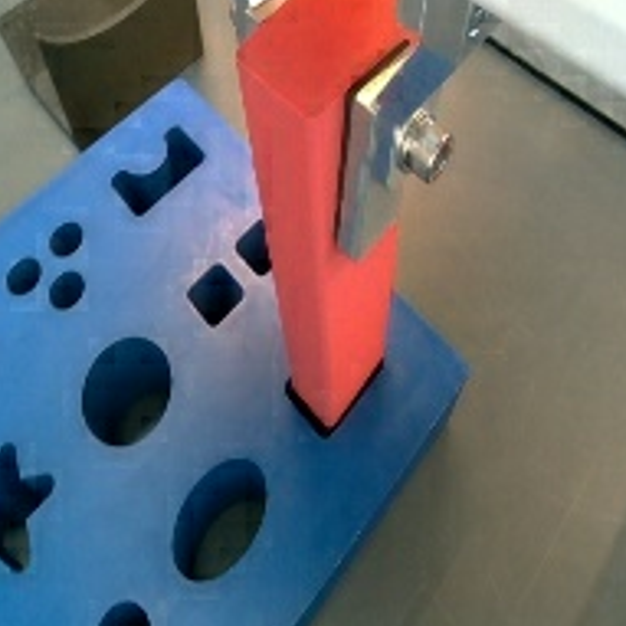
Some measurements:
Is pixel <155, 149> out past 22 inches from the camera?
no
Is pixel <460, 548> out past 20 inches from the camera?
no
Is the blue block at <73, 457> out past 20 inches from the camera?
no
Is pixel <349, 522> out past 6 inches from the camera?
yes
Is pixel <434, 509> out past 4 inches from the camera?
yes
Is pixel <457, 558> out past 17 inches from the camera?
no
